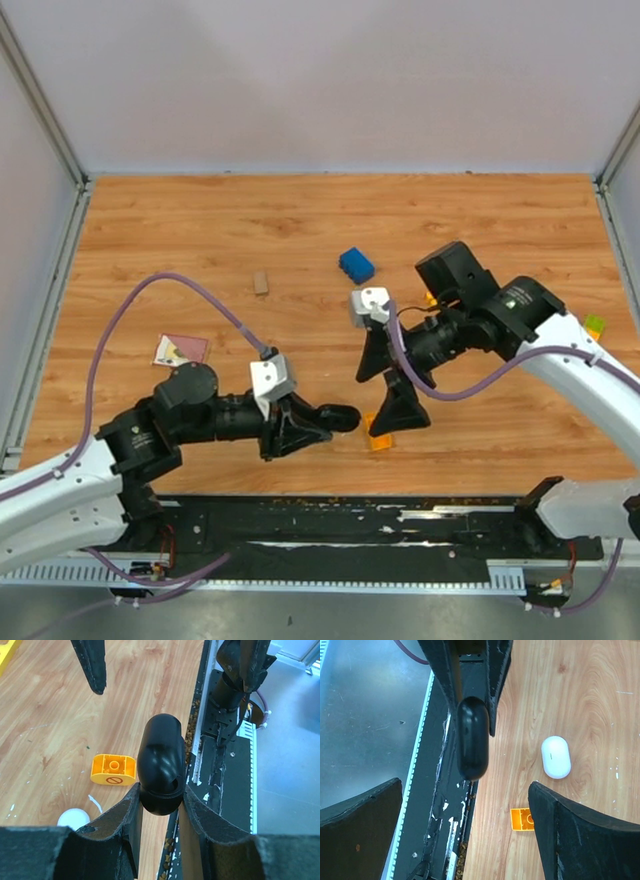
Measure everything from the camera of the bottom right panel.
Q1. Tell me the actual length of the black capsule at (472, 745). Give it in cm. Tell me briefly.
A1. Roughly 6.4 centimeters at its longest.

Q2. What would you say the width of the black capsule at (472, 745) is (cm)? Tell me briefly.
A2. 2.4 centimeters wide.

Q3. What's the camera's distance to the black capsule at (472, 745) (cm)? Tell me briefly.
A3. Estimated at 15.7 centimeters.

